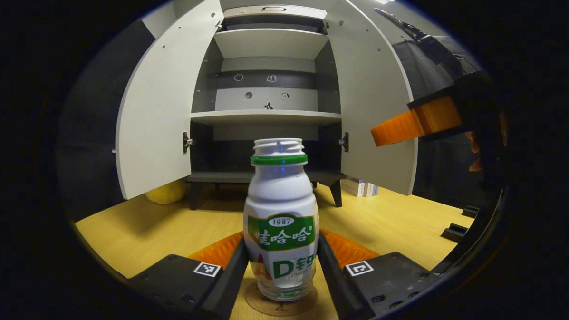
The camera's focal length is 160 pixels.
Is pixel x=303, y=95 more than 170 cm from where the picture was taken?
no
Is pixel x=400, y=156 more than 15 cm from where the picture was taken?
yes
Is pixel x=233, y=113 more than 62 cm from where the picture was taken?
no
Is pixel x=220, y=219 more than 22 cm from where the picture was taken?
yes
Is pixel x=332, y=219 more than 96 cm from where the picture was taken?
no
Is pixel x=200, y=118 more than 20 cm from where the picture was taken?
yes
